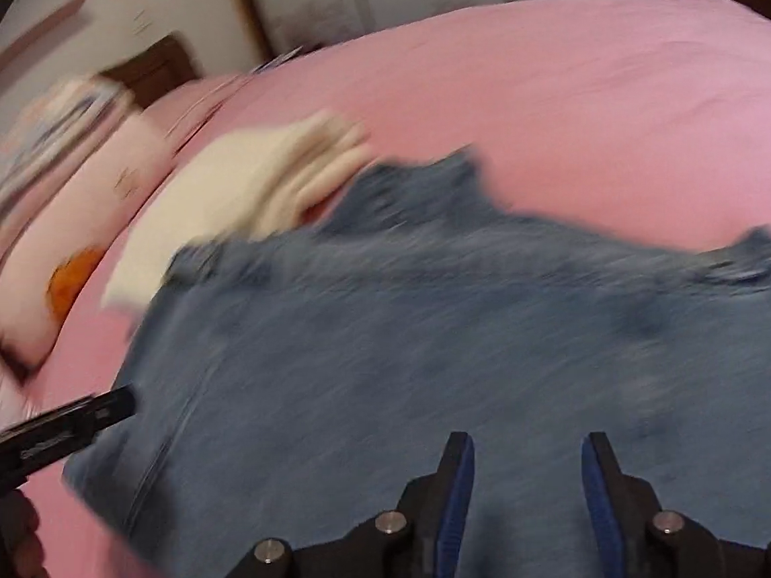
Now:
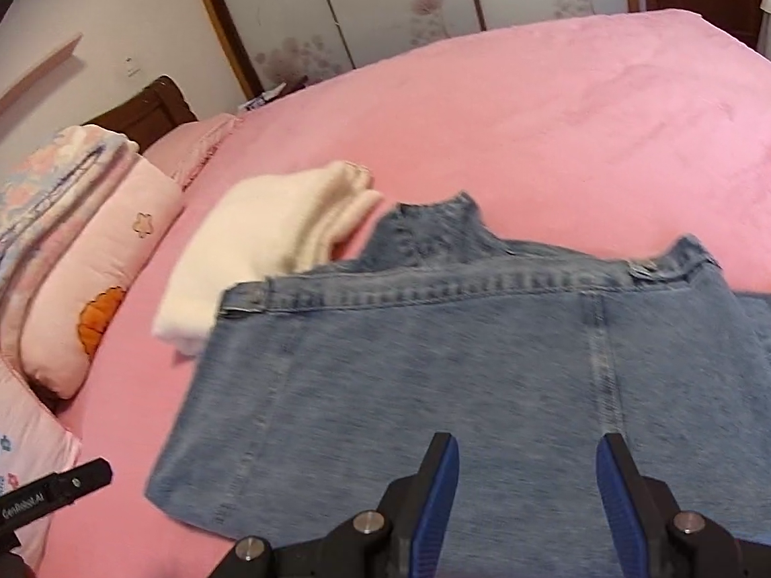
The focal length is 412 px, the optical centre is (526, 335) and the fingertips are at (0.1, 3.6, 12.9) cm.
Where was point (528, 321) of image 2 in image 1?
[539, 323]
